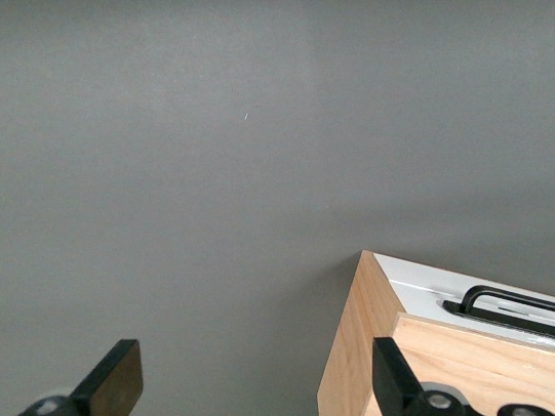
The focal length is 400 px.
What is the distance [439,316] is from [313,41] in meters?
0.374

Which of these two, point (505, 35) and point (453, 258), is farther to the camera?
point (453, 258)

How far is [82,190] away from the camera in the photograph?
582 mm

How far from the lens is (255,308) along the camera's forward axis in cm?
61.2

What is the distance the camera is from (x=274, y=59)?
1.751 feet

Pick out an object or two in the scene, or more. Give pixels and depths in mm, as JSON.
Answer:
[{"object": "light-wood cabinet", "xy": [362, 374], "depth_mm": 440}, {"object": "black bar handle", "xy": [530, 307], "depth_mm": 437}]

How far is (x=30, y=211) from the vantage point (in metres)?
0.593

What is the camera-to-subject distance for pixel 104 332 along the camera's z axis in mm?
631

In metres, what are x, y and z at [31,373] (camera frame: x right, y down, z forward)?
(-0.407, 0.274, 0.653)

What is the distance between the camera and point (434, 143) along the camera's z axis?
54.8 cm

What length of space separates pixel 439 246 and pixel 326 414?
0.290 metres

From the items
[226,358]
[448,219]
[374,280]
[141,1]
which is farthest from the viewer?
[226,358]

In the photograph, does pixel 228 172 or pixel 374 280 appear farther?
pixel 228 172

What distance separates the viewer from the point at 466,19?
20.22 inches

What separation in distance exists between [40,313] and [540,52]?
82.0 cm

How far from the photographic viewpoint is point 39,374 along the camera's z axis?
0.653 metres

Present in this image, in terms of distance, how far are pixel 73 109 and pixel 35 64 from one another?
0.248 ft

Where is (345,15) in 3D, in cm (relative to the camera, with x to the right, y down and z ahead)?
(8.9, -25.1, 51.9)
